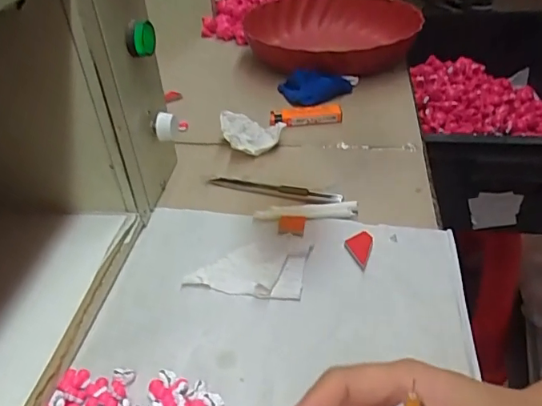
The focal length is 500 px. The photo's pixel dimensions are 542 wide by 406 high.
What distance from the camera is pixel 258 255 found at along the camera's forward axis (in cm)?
40.0

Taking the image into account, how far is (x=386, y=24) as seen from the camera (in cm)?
74.8

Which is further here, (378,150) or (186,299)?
(378,150)

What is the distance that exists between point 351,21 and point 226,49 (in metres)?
0.20

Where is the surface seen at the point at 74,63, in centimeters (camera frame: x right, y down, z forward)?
(-13.7, -9.8, 34.9)

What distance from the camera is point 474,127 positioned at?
825 mm

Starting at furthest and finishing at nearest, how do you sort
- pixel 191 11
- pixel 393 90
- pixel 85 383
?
pixel 191 11 > pixel 393 90 > pixel 85 383

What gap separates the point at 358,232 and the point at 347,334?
0.319ft

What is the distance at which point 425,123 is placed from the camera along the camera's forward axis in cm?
87.3

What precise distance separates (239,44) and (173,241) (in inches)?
17.74

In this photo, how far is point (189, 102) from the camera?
32.98 inches

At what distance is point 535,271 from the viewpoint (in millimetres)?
1011

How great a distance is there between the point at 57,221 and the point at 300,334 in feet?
0.79

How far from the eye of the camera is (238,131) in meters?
0.54

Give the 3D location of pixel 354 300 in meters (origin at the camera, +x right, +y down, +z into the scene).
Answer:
(0.061, 0.071, 0.367)

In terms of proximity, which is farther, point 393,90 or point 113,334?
point 393,90

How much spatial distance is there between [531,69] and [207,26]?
26.72 inches

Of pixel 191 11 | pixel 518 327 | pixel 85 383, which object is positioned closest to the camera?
pixel 85 383

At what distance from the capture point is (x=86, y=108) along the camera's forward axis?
37.2 cm

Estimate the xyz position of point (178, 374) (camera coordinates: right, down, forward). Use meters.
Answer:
(-0.060, 0.110, 0.321)

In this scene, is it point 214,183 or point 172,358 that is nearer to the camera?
point 172,358

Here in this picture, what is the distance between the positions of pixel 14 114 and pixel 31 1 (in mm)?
95

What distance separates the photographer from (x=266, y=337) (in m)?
0.34
